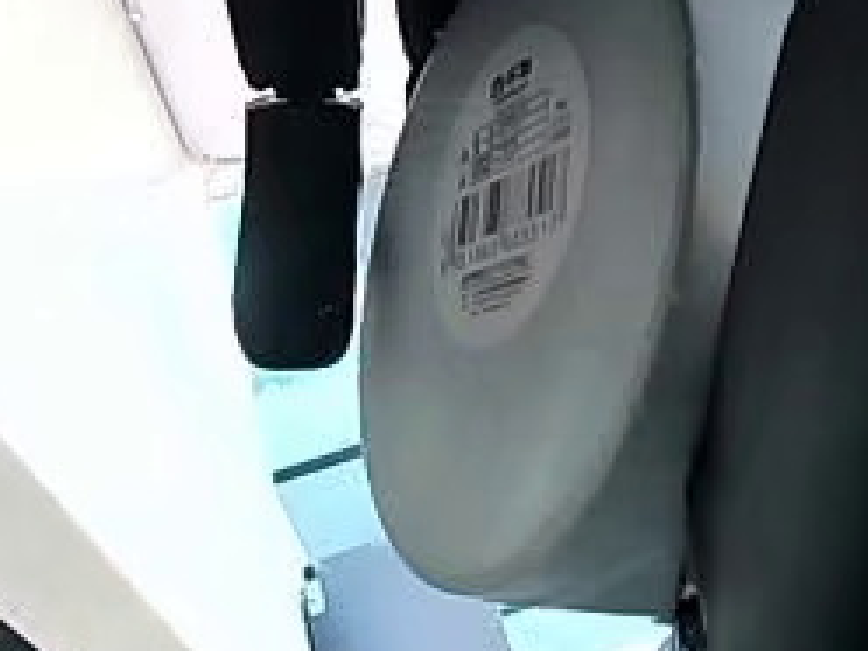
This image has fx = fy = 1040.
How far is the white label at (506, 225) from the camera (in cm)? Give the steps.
Real size ~ 2.9 cm
Opposite edges: (487, 343), (540, 26)
Size in pixels = sqrt((540 - 487)**2 + (343 - 26)**2) = 321 px
Depth = focal length * real size / size in pixels = 1040 * 2.9 / 321 = 9.4 cm
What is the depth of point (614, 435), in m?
0.07
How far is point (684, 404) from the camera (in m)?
0.07
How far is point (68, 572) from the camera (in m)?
0.34
